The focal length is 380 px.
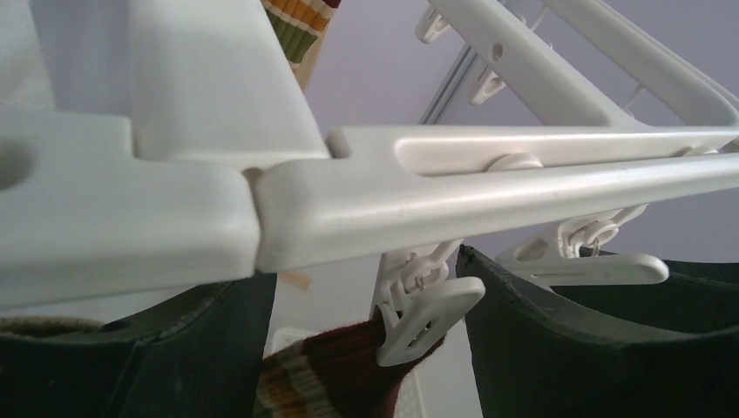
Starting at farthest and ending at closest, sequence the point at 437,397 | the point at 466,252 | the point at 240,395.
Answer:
the point at 437,397
the point at 466,252
the point at 240,395

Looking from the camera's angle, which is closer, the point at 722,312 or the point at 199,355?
the point at 199,355

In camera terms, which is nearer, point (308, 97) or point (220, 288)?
point (220, 288)

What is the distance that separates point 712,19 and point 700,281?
1.993ft

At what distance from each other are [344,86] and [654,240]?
1.926ft

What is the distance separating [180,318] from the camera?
8.0cm

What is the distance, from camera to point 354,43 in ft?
2.10

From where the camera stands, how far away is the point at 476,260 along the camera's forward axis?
12.5cm

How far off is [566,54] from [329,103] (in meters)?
0.45

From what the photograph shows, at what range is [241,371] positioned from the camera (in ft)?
0.35

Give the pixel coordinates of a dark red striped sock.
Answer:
(331,374)

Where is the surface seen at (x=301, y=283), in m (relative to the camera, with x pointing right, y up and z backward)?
(-0.127, -0.132, -0.678)

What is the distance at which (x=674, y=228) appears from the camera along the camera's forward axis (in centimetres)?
58.2

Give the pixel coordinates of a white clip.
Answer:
[426,318]

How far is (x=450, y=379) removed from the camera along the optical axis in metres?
0.67

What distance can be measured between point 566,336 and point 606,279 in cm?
12.3

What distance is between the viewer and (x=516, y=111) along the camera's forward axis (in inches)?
29.58

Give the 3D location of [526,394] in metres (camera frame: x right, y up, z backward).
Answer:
(0.035, -0.041, -0.083)

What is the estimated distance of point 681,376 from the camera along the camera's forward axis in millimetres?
46
